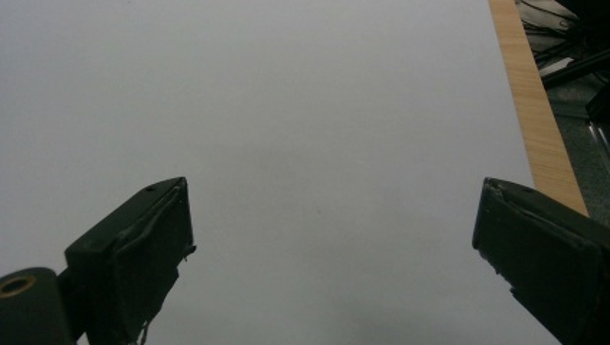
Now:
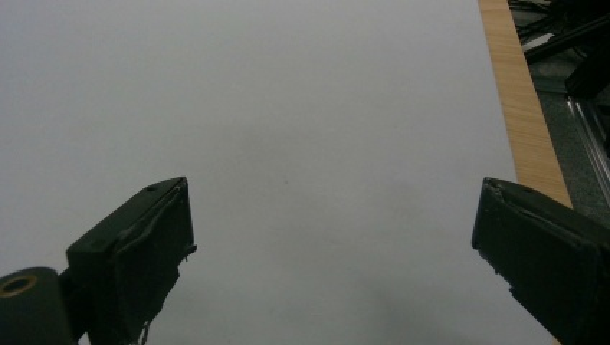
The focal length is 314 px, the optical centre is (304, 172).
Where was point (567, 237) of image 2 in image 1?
on the gripper
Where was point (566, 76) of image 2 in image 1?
[587, 101]
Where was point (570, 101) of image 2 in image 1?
[592, 126]
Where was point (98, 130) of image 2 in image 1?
[143, 156]
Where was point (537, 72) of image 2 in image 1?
[556, 96]
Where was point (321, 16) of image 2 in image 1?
[348, 51]
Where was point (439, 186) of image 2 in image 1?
[464, 218]
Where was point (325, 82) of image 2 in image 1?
[353, 115]
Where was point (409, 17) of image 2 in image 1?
[431, 53]
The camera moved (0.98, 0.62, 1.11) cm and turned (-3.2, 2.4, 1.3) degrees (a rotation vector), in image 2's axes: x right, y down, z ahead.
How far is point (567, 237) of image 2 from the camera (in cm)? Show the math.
In image 1: it moves with the camera, so can't triangulate
Depth by eye: about 6.5 cm
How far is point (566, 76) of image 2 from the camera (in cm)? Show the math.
In image 1: (587, 101)
Lens distortion: small
With the camera's turn undone = (587, 101) rotated by (3.2, -2.4, -1.3) degrees = (566, 79)
Parallax in y = 79 - 76 = 3 px, too small to triangulate
Depth by eye: about 107.8 cm
